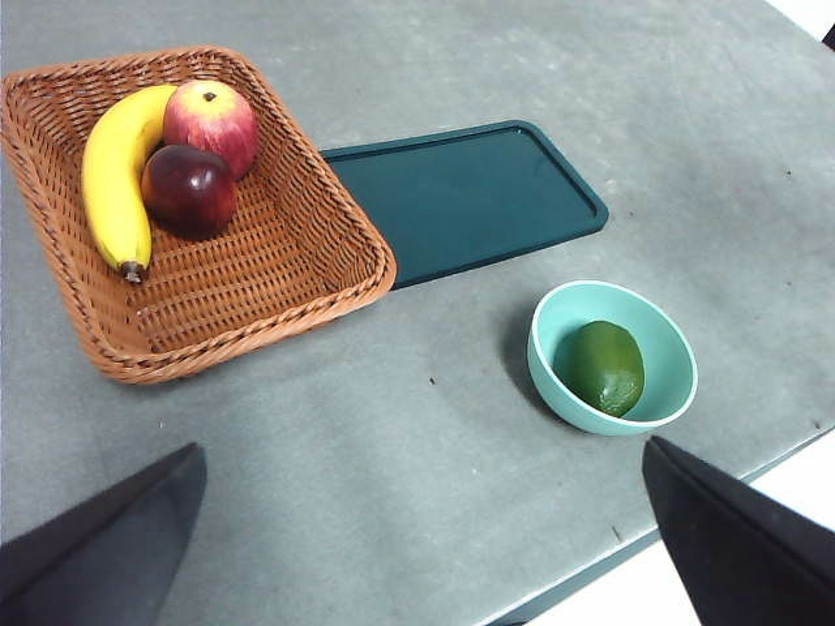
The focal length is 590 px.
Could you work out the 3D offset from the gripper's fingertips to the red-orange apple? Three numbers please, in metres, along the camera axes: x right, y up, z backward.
(-0.158, 0.169, -0.307)

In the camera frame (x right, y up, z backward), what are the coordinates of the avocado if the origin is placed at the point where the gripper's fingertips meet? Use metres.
(0.121, -0.008, -0.293)

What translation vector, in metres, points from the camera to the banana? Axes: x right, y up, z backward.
(-0.215, 0.098, -0.411)

